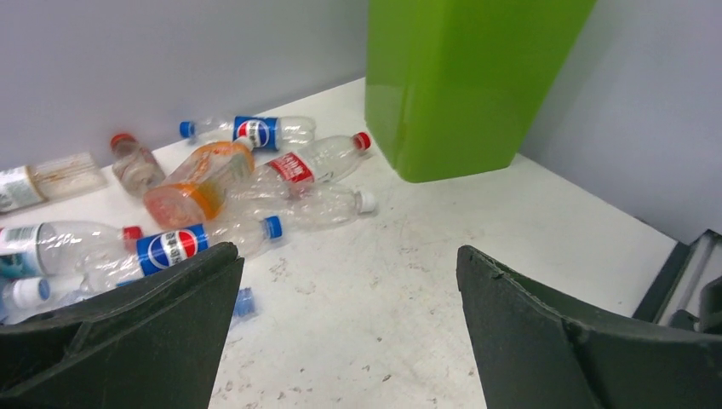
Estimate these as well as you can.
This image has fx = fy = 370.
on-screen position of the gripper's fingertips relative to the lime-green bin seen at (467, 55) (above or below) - Below.
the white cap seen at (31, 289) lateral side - Left.
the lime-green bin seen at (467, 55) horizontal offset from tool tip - Right by 0.142 meters.
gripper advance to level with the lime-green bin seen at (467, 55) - 0.374 meters.
